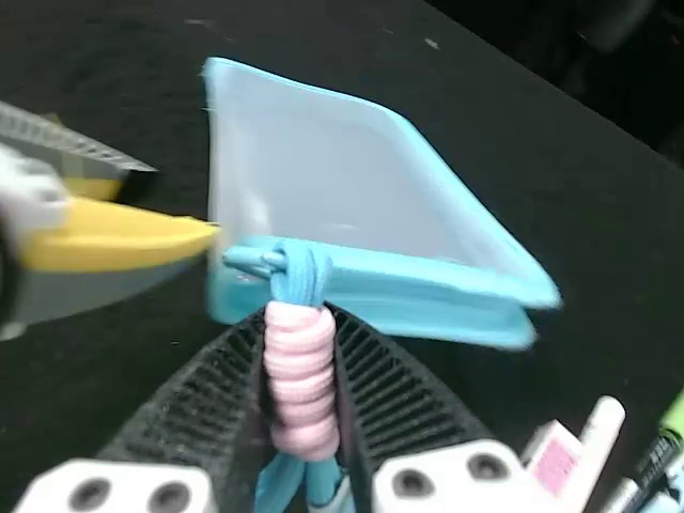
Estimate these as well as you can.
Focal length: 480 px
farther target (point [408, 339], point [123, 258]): point [408, 339]
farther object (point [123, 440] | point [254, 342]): point [254, 342]
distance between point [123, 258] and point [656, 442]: 0.273 m
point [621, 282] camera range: 0.308 m
